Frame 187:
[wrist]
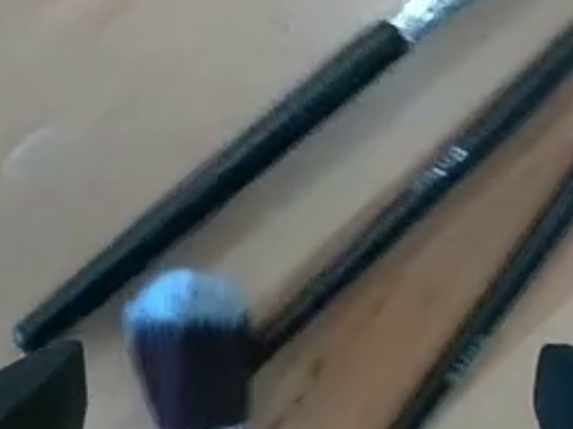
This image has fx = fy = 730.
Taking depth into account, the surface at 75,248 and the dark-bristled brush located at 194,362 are 2.8 cm apart.
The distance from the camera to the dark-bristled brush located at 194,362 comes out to 11.7 cm.
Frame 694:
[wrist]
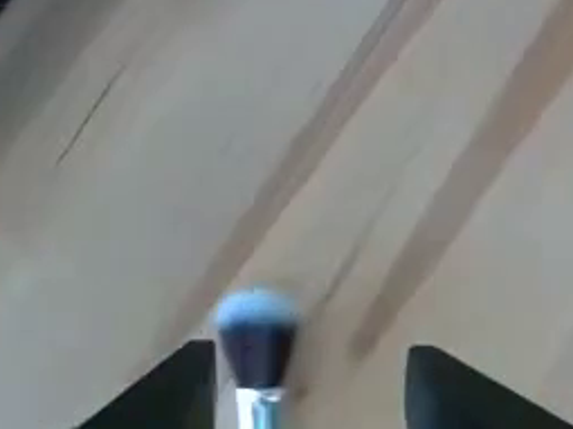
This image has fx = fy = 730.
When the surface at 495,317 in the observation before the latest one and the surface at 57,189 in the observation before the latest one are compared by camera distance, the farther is the surface at 495,317 in the observation before the latest one.
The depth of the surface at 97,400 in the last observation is 18.9 cm.
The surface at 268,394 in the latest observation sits 18.6 cm from the camera.
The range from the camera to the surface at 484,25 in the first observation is 13.6 cm.
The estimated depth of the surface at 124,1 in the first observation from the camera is 11.9 cm.
